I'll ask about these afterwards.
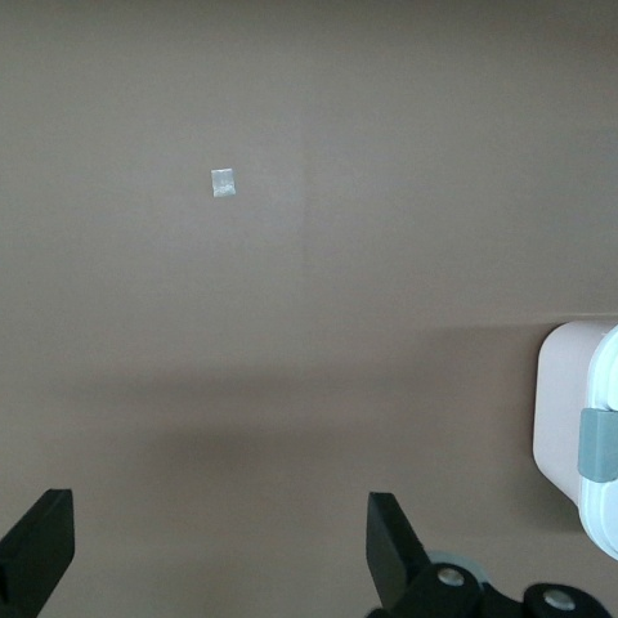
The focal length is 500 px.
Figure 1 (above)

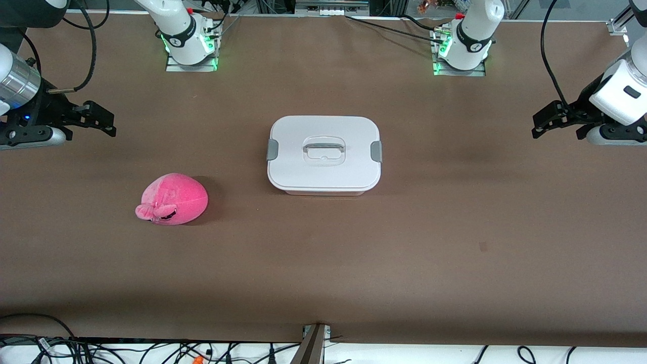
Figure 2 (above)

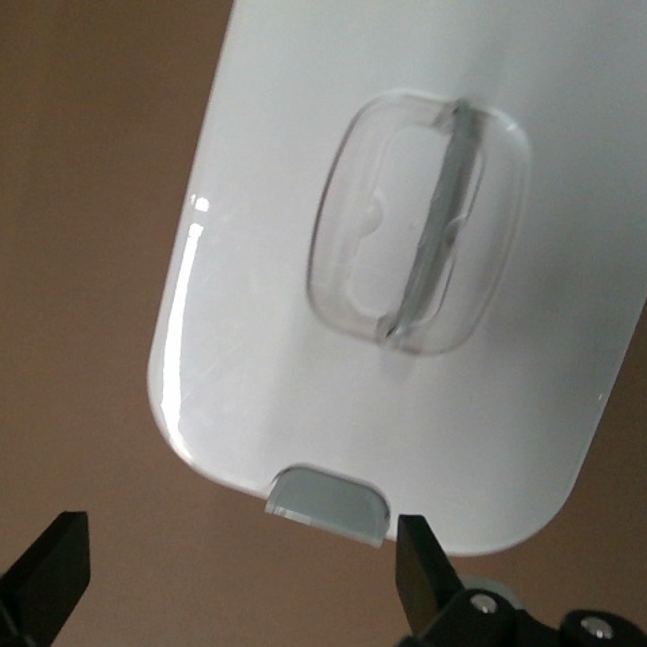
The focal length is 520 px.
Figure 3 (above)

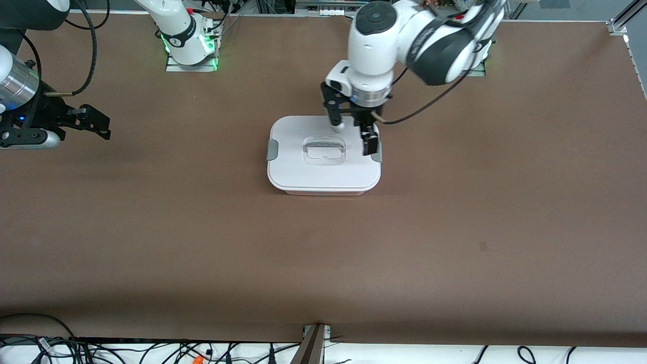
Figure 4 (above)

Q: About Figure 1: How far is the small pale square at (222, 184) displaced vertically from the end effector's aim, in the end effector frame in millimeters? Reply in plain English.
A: Just 173 mm up.
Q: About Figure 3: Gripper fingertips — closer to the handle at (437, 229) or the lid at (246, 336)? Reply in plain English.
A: It's the lid that's closer.
